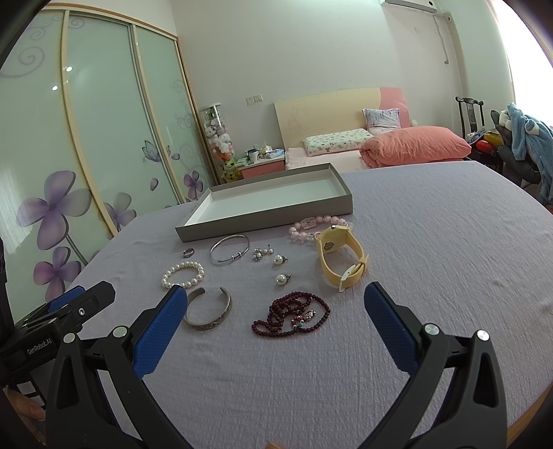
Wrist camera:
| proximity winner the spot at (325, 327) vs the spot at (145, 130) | The spot at (325, 327) |
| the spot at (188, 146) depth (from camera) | 6 ft |
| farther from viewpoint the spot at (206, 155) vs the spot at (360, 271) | The spot at (206, 155) |
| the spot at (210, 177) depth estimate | 8 ft |
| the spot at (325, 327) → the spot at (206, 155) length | 8 ft |
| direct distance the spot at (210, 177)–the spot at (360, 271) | 8 ft |
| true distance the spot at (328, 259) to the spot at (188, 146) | 7 ft |
